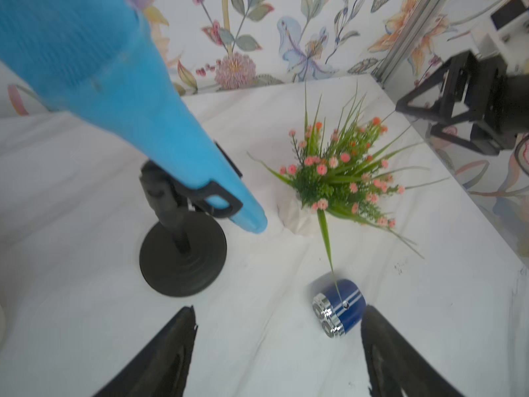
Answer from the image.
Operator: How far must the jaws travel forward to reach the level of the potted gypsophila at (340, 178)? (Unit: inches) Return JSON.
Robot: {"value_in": 6.1}
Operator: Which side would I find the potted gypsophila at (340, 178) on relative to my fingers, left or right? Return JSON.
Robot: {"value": "right"}
